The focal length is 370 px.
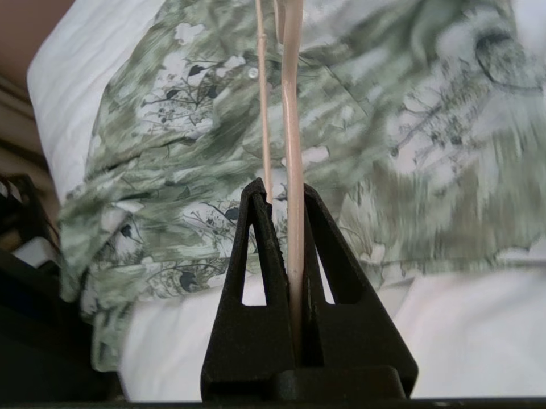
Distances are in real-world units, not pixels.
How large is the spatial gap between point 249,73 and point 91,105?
0.349m

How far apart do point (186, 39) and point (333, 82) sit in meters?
0.253

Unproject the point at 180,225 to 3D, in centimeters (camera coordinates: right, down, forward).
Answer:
(-10.1, 2.3, 38.5)

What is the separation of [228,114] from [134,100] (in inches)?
7.53

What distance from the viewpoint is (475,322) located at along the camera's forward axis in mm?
242

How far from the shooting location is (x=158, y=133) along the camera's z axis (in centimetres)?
47.0

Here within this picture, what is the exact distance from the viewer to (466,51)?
0.918 ft

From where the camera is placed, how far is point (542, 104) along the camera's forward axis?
243 millimetres

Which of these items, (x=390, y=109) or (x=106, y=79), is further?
(x=106, y=79)

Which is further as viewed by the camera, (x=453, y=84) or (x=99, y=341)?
(x=99, y=341)

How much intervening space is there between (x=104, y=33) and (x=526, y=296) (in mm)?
751

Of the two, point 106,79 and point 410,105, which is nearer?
point 410,105

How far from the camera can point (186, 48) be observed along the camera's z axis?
0.496 m

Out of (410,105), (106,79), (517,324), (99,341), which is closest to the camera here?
(517,324)

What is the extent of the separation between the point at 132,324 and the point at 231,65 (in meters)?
0.331

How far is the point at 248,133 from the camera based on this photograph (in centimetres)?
39.1

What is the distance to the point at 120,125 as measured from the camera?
499 millimetres

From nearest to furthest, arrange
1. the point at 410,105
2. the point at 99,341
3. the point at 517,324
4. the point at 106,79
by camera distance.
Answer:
the point at 517,324
the point at 410,105
the point at 99,341
the point at 106,79

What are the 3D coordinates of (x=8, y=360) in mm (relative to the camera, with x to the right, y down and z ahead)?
(-265, 156, 340)

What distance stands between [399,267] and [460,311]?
4.7 cm

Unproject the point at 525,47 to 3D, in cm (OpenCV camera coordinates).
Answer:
(19.2, -12.0, 28.3)

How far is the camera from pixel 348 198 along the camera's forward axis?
30.3 centimetres

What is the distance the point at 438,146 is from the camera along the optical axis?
285mm
